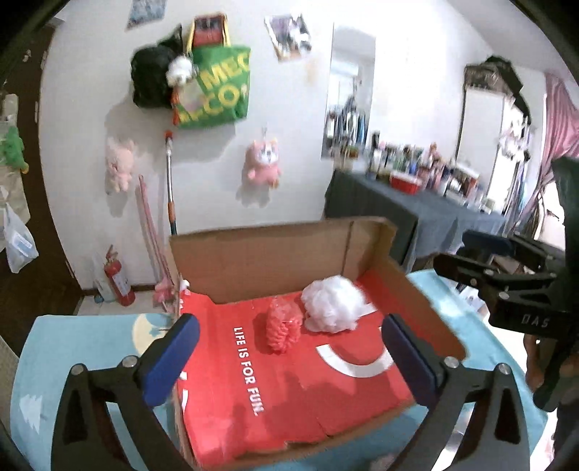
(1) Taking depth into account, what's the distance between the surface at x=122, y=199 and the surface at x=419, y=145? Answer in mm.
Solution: Approx. 1965 millimetres.
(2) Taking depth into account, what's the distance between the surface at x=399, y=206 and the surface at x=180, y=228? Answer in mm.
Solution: Approx. 1120 millimetres.
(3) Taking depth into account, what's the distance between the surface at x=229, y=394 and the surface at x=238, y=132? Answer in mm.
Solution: Approx. 1088 millimetres.
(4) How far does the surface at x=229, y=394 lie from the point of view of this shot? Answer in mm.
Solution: Approx. 228 millimetres.
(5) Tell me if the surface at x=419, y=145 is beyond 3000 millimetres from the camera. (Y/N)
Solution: N.
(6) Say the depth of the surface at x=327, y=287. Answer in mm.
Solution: Approx. 325 millimetres.
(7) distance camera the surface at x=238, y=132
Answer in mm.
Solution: Approx. 975 millimetres.
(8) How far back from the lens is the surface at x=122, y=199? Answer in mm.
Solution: Approx. 936 millimetres.
